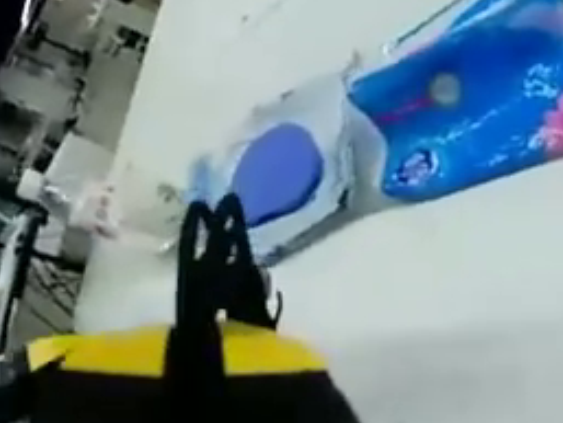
Find the real distance, not the image one, between the point at [47, 60] and the point at [443, 235].
Answer: 565.1cm
Is the point at [522, 323] more remote from the camera than the point at [412, 174]?
Answer: no
The point at [305, 198] is how far from the camera?
Answer: 31.3cm
